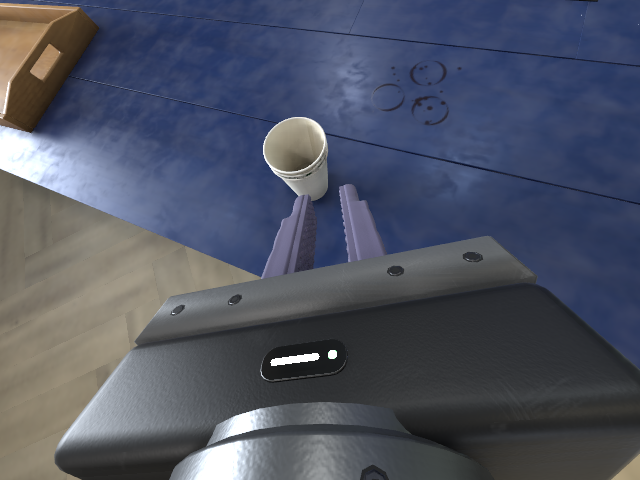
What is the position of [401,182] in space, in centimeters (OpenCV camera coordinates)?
(12.1, -8.6, 35.2)

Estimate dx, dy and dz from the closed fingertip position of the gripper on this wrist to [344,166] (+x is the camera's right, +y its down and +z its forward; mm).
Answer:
(33, -89, 191)

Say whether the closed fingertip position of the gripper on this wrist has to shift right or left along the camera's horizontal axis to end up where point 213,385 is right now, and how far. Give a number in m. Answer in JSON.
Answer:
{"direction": "left", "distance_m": 0.029}

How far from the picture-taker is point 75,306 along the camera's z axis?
1.276 metres

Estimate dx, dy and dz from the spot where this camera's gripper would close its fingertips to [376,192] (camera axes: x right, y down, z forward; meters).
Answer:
(0.079, -0.044, 0.171)

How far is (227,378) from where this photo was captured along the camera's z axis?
0.052 m

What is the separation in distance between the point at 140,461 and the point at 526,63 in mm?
573

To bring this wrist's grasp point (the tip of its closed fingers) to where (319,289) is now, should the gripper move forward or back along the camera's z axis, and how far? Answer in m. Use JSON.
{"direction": "back", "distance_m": 0.114}

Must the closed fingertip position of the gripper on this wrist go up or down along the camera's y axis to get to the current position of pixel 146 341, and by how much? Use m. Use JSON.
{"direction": "down", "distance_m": 0.058}

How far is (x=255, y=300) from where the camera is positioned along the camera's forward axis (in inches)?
2.86

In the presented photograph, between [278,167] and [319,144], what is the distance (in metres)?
0.062

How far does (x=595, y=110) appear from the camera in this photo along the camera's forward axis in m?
0.330

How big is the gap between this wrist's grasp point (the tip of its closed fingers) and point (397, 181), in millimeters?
211

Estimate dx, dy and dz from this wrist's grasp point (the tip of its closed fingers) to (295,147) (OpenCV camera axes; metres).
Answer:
(-0.040, -0.101, 0.145)

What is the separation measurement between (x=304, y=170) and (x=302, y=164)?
10.2 centimetres

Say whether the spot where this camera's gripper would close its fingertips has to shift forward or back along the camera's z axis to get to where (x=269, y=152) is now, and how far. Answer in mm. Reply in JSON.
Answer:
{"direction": "forward", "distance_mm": 110}

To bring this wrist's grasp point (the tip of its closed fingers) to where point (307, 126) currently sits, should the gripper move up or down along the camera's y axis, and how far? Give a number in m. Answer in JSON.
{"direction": "up", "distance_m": 0.113}

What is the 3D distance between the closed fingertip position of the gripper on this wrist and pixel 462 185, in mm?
253

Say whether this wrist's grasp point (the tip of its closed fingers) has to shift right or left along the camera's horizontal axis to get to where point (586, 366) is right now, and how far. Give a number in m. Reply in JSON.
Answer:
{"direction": "right", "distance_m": 0.036}

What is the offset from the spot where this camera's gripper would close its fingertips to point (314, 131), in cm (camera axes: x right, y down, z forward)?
(-1.3, -10.7, 11.1)
